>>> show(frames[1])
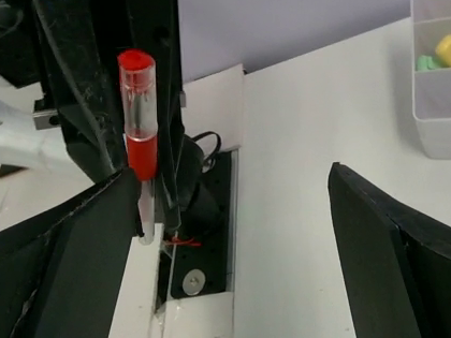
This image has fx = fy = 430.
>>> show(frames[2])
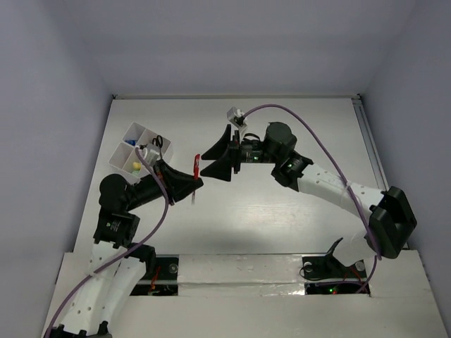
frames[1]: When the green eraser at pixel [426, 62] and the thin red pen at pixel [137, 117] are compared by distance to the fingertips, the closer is the thin red pen.
